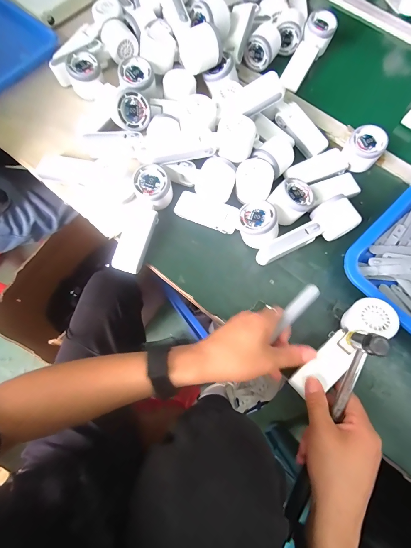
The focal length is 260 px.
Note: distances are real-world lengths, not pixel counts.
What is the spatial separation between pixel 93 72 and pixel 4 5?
0.31m

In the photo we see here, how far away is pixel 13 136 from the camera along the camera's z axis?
0.50 m

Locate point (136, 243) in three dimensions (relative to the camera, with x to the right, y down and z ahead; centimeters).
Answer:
(-10.7, -4.8, 40.3)

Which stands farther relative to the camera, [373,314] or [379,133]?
[379,133]

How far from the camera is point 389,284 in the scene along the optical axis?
41.3 cm

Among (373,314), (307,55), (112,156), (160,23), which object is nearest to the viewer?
(373,314)

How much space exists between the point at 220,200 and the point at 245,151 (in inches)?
3.31

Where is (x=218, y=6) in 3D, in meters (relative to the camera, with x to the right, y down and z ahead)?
(0.023, -0.462, 0.452)

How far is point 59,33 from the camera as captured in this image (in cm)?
54.0

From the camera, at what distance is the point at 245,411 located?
623 millimetres

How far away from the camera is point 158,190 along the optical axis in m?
0.40

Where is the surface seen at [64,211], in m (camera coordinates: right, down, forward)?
(-0.385, -0.170, 0.712)

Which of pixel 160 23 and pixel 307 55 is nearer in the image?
pixel 160 23

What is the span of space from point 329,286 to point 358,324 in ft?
0.26

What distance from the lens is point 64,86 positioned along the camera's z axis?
0.52m

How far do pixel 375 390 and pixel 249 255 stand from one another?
26.5 centimetres

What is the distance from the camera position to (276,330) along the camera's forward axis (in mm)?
328

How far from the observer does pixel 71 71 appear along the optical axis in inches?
18.35

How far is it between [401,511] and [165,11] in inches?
39.57

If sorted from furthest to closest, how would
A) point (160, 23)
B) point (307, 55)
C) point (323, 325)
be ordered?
point (307, 55)
point (160, 23)
point (323, 325)

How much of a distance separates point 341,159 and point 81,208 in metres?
0.46

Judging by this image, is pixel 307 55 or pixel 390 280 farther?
pixel 307 55

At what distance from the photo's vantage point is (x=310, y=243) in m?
0.43
